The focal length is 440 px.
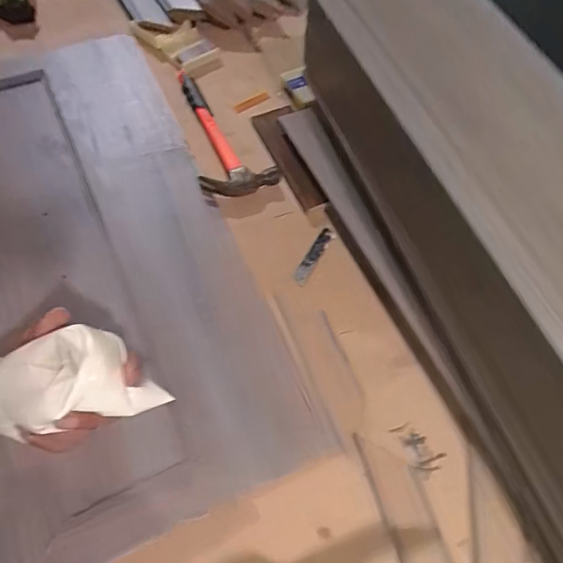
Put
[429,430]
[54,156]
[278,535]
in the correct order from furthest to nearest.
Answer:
1. [54,156]
2. [429,430]
3. [278,535]

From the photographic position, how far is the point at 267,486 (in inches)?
16.79

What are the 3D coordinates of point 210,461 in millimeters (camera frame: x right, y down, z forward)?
(-69, 174, 431)

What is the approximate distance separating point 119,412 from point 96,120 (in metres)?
0.47

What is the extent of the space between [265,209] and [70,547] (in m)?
0.41

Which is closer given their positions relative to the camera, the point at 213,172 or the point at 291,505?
the point at 291,505

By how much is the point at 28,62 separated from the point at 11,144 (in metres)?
0.17

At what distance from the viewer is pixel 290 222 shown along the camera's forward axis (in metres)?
0.58

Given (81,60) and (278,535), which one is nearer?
(278,535)

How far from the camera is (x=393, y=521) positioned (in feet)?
1.36

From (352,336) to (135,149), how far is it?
382mm

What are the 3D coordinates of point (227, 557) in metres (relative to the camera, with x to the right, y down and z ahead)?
(-0.048, 0.248, 0.398)

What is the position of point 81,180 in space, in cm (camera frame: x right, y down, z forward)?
(-26.0, -13.2, 57.7)

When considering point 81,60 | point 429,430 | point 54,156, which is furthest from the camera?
point 81,60

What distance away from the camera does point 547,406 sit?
1.675 feet

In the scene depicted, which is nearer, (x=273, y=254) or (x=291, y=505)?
(x=291, y=505)

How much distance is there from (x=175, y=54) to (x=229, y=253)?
35.7cm

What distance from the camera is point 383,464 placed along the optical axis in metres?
0.45

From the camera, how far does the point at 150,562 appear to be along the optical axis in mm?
392

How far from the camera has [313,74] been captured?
57.1cm

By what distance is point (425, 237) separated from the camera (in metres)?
0.53

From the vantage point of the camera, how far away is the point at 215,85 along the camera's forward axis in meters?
0.69

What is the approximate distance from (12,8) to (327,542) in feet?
2.81
